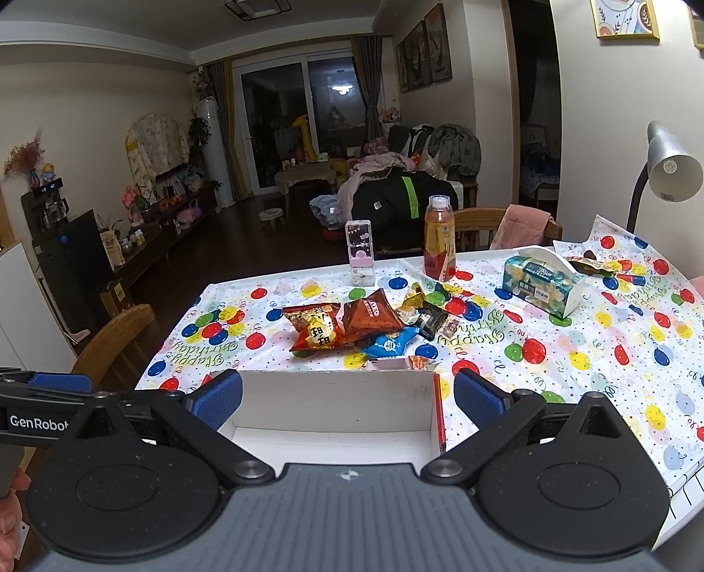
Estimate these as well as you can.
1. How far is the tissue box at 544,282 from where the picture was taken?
0.550 meters.
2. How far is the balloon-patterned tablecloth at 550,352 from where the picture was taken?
0.459 meters.
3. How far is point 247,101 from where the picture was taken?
4.363 meters.
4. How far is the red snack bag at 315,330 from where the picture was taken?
0.538 meters.
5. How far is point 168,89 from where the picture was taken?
3.358 meters.
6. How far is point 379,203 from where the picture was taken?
2.040 meters.
